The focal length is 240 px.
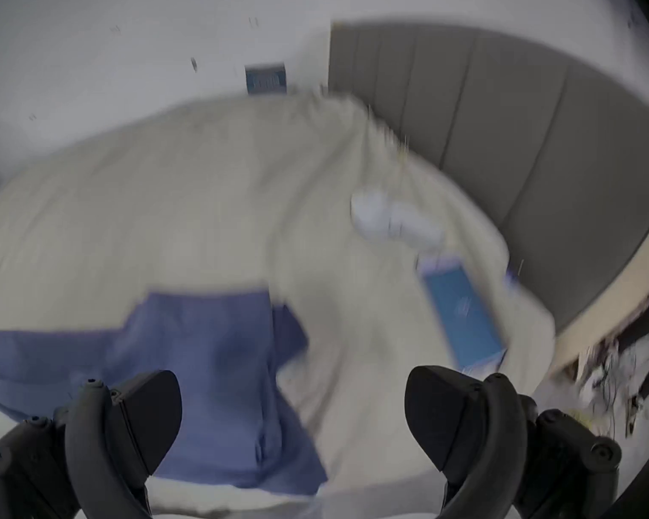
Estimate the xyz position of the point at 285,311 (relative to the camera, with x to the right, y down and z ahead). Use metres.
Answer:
(-0.041, 0.055, 0.251)

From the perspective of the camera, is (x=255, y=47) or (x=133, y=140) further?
(x=255, y=47)

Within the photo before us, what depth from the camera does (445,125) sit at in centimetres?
35.3

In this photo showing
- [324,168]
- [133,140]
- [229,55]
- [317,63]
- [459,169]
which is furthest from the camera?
[317,63]

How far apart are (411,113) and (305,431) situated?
0.555m

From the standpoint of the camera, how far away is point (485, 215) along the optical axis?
31.7cm

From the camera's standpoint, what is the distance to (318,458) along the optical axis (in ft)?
0.546

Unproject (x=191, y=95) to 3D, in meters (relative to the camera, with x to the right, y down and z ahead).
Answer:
(-0.573, -0.739, 0.804)

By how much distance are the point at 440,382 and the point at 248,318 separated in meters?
0.203

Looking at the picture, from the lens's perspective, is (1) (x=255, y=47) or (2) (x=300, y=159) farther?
(1) (x=255, y=47)

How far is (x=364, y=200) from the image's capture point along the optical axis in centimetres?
32.9

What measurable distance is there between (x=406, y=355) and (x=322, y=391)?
3.74 inches

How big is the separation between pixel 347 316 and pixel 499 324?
19.3cm

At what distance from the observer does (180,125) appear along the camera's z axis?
23.10 inches

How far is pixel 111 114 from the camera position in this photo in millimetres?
685

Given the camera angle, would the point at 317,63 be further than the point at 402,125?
Yes

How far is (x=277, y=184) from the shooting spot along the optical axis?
1.247ft

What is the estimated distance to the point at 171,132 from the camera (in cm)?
55.3

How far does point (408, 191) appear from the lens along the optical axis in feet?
1.292

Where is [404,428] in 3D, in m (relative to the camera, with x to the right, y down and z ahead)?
(0.081, 0.160, 0.189)

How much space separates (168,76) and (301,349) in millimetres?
1187

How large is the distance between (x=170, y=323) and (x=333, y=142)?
458mm

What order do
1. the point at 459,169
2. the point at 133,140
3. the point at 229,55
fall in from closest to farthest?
the point at 459,169 < the point at 133,140 < the point at 229,55
